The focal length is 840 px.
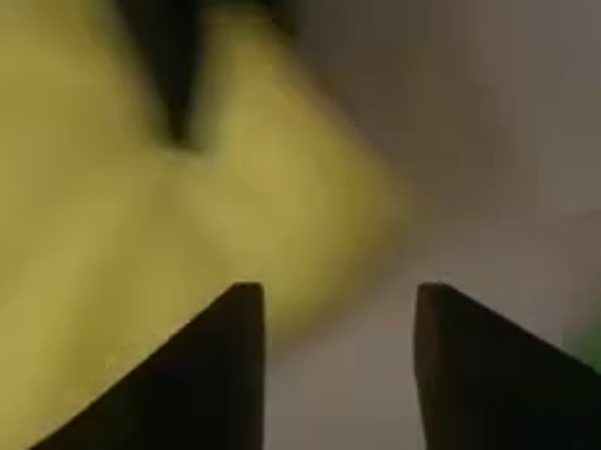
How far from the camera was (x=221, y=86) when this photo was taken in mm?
147

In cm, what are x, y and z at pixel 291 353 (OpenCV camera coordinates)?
(-0.2, 2.0, 13.5)

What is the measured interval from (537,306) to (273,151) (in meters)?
0.050

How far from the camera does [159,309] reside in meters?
0.140

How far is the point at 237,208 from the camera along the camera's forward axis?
142mm

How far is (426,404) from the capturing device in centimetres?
10.1

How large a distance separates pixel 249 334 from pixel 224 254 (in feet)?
0.171

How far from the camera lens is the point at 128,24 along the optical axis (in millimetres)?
141

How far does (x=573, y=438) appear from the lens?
6.7cm

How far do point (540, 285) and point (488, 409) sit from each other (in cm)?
5.4

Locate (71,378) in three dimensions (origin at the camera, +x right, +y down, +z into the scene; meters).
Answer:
(-0.038, 0.025, 0.138)

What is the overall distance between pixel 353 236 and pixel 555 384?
2.50 inches

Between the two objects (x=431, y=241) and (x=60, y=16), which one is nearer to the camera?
(x=431, y=241)

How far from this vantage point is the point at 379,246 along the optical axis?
138 millimetres

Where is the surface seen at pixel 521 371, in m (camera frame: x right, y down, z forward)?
(0.021, 0.014, 0.080)

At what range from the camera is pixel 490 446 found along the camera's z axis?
8.0 centimetres

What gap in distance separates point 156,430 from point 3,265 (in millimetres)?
89

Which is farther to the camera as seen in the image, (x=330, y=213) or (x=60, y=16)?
(x=60, y=16)

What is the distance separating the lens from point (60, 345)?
0.460ft

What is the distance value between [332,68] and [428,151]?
0.080 ft

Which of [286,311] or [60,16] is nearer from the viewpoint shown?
[286,311]
